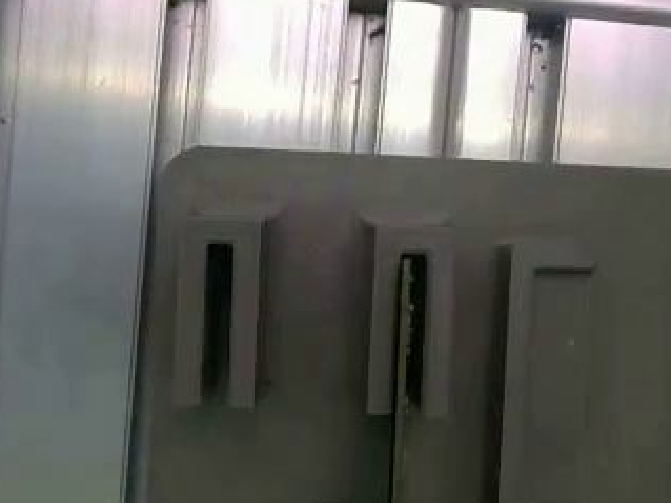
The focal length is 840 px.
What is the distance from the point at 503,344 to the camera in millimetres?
176

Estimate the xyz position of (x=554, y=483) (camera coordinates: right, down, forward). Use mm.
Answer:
(45, 48, 172)

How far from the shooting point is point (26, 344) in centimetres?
18.6

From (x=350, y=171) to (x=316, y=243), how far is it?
1.7cm

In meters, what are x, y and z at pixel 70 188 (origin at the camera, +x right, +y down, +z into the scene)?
(-0.058, -0.014, 0.184)

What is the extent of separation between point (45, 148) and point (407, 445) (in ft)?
0.335

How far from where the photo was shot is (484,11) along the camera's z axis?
185 millimetres

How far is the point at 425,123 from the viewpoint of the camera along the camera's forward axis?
7.29 inches

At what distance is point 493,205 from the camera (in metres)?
0.178

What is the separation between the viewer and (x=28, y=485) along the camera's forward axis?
187 millimetres

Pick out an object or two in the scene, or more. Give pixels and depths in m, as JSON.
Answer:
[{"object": "thin strip", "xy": [398, 421], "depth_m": 0.167}]

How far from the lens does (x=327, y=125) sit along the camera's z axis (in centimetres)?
18.4

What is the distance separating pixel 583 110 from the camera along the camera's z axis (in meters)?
0.185

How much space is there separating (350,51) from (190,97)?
0.037m

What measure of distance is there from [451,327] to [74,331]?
0.083m
